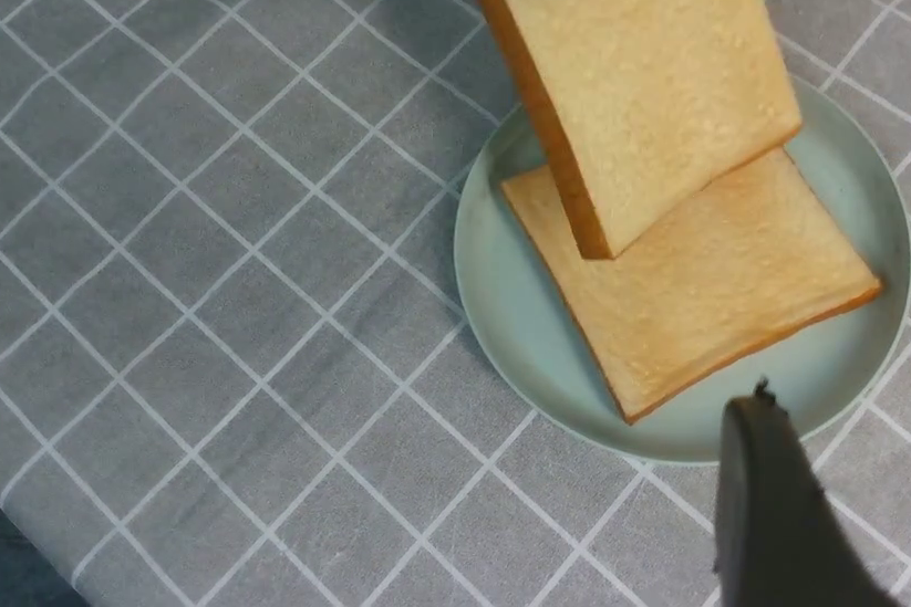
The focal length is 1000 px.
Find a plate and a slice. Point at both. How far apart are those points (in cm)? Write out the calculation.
Plate: pixel (820, 367), depth ~ 40.4 cm
Slice: pixel (746, 268), depth ~ 40.3 cm
Offset in the image plane ~ 5.0 cm
Depth offset = 40.4 - 40.3 = 0.1 cm
Distance = sqrt(offset in the image plane**2 + depth offset**2) = sqrt(5.0**2 + 0.1**2) = 5.0 cm
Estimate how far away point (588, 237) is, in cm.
38.6
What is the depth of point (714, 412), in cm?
40.2
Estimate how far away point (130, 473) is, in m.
0.42
